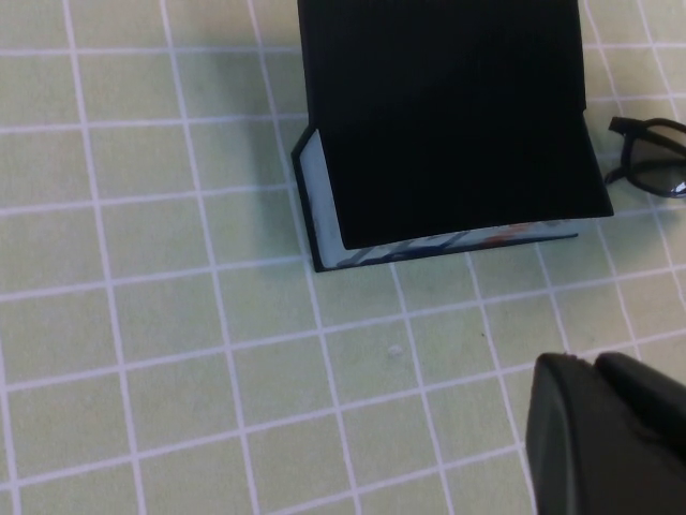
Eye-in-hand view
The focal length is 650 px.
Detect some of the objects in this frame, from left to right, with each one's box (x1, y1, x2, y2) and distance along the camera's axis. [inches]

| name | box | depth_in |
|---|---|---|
| black box | [293, 0, 612, 270] | 13.1 |
| black eyeglasses | [605, 117, 686, 198] | 16.2 |

